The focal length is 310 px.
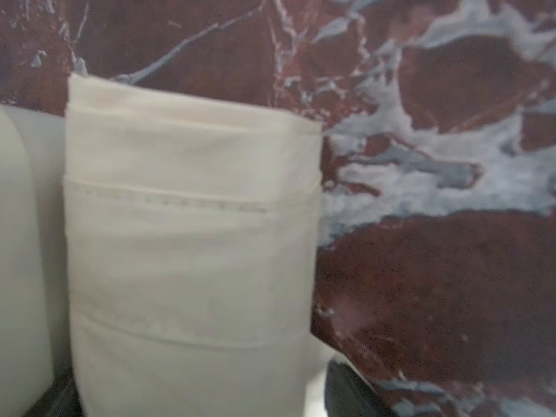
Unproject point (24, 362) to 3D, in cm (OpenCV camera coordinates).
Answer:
(-6.1, 3.5, 6.4)

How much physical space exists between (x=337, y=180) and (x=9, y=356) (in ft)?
0.303

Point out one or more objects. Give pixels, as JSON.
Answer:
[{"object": "cream umbrella", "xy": [189, 217]}]

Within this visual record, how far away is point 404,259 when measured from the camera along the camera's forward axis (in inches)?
3.70

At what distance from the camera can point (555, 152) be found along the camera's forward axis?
0.272 feet

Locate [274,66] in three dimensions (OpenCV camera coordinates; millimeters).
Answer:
(-2, -38, 91)

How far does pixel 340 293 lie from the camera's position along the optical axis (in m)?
0.100

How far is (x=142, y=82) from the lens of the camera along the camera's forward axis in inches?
3.92

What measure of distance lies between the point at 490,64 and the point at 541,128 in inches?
0.67

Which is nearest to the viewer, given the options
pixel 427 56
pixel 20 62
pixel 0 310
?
pixel 0 310

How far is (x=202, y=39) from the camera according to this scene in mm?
93

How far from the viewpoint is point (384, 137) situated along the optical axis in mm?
89

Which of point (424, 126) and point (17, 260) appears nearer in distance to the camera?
point (17, 260)

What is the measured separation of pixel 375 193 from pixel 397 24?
0.127ft

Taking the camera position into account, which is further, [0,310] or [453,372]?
[453,372]

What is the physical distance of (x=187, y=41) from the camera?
0.094 meters

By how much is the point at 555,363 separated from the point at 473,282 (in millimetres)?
24

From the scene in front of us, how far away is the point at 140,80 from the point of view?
10.0 centimetres
